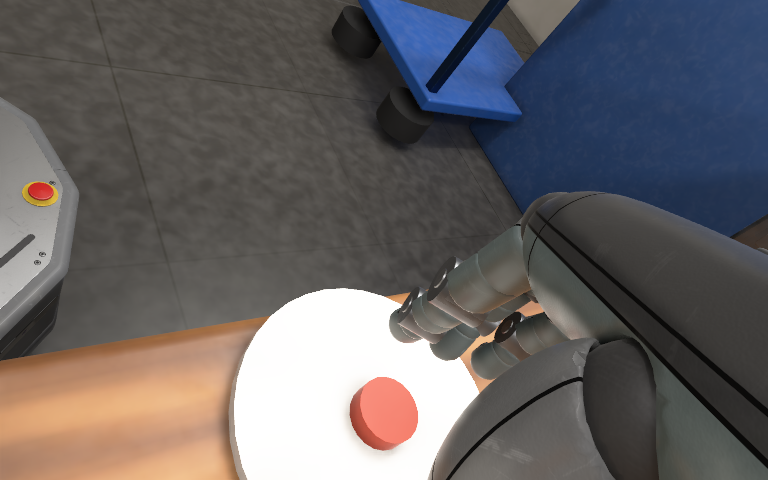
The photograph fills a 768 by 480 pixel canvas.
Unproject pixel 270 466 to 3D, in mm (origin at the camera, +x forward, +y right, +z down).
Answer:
(251, -52, 104)

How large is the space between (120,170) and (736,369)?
1362 millimetres

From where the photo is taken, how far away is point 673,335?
0.077 m

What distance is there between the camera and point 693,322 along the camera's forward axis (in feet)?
0.249

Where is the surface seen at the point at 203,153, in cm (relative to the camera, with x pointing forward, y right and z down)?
(141.5, -46.7, -22.4)

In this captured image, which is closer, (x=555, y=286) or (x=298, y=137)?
(x=555, y=286)

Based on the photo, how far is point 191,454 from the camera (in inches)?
9.60

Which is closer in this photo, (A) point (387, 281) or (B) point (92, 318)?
(B) point (92, 318)

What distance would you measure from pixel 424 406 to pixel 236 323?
4.61 inches

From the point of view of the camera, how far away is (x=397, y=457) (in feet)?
0.946

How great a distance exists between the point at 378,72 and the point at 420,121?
0.435 m

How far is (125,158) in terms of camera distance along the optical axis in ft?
4.195

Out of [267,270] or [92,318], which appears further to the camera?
[267,270]

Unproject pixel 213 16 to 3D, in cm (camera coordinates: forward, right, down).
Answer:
(177.8, -55.4, -72.6)

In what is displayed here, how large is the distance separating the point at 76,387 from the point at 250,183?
4.083 ft

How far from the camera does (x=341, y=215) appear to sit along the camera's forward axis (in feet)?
5.101

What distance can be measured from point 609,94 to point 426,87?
603mm

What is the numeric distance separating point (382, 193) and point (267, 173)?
1.254 feet

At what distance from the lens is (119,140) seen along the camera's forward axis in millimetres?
1299

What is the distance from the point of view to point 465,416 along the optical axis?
0.321 feet

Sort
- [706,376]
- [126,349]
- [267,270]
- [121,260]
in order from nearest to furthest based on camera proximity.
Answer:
[706,376]
[126,349]
[121,260]
[267,270]

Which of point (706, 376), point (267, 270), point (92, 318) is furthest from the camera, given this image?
point (267, 270)

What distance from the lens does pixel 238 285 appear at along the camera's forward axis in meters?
1.242
